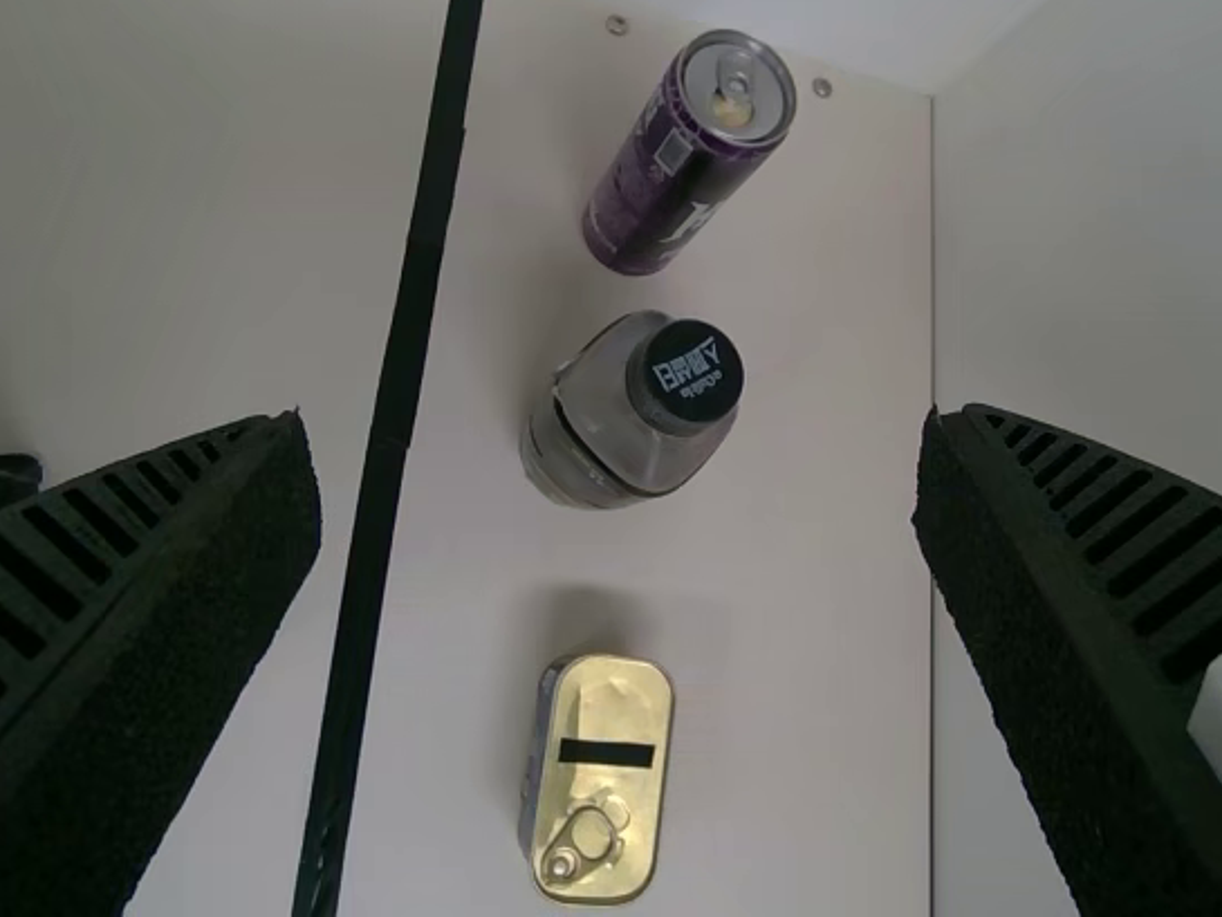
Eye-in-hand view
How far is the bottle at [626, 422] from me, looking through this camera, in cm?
approximately 32.8 cm
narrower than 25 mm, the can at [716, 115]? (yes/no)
no
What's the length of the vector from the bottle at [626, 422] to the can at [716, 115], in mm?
approximately 133 mm
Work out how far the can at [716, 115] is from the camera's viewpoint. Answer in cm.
approximately 36.0 cm
